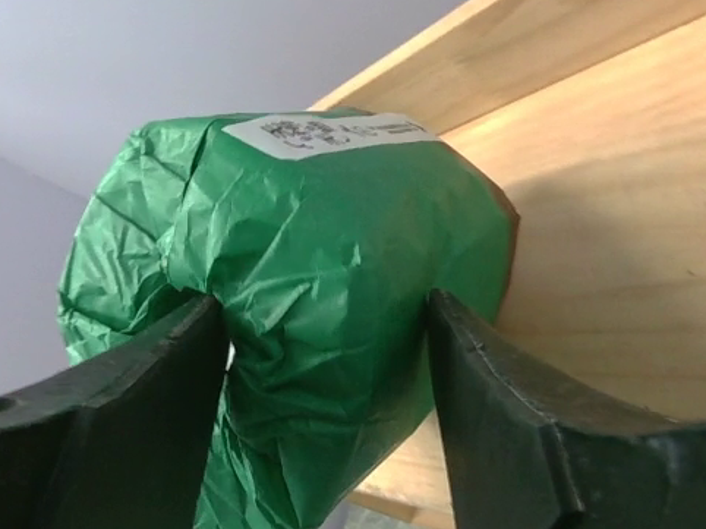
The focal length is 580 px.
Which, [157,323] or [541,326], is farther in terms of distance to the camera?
[541,326]

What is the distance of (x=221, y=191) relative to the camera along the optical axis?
12.6 centimetres

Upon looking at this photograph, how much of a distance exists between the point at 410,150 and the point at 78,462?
12.0 centimetres

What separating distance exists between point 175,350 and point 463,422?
5.4cm

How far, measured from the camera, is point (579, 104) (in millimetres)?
237

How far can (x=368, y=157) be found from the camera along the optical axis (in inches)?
5.77

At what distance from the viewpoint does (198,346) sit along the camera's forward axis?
120mm

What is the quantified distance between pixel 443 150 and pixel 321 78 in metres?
0.327

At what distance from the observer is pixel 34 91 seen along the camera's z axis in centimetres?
57.0

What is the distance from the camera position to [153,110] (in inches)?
22.03

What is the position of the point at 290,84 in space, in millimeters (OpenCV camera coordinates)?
(-54, -157, 492)

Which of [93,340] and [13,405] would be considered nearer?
[13,405]

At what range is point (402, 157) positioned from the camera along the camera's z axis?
0.157m

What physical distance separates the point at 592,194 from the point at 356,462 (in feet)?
0.444

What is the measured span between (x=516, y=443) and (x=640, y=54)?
0.205m

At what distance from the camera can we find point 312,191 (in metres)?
0.124

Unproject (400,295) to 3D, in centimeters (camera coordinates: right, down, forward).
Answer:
(1.1, 0.7, 12.9)

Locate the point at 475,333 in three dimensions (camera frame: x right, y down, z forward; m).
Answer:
(0.023, 0.013, 0.112)

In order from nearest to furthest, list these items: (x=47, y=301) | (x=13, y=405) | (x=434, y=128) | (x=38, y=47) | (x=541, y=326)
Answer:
(x=13, y=405) < (x=541, y=326) < (x=434, y=128) < (x=38, y=47) < (x=47, y=301)

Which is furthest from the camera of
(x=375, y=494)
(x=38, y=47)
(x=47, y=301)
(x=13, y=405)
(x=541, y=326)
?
(x=47, y=301)

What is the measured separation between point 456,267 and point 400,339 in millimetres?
35

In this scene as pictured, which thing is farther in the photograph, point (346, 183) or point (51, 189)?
point (51, 189)

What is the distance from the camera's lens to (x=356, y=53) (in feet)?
1.461
